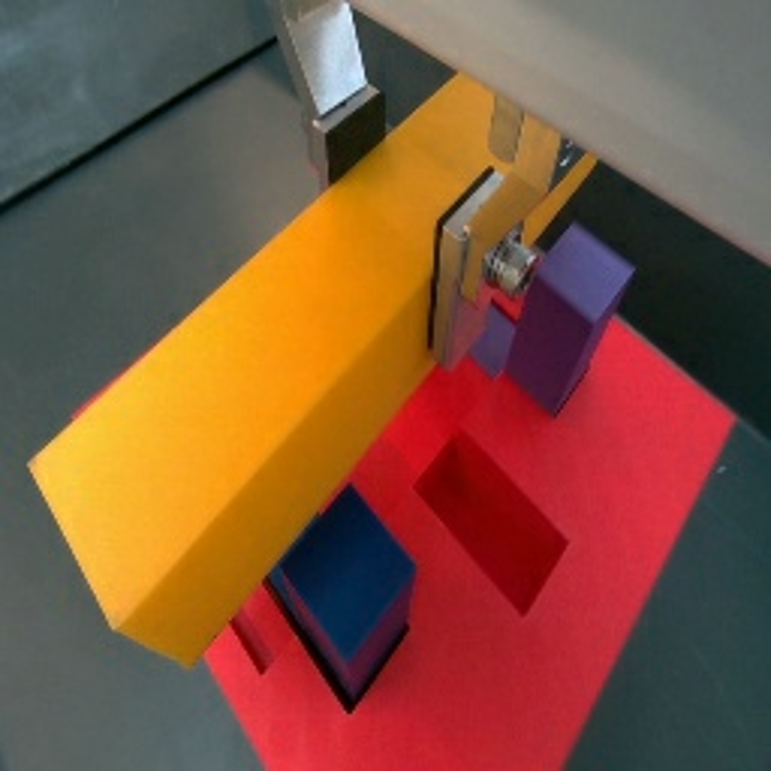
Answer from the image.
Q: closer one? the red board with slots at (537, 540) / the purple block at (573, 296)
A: Pretty sure it's the purple block.
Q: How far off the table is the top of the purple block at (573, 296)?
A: Its top is 10.8 cm up.
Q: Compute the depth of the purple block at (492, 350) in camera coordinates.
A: About 25.5 cm.
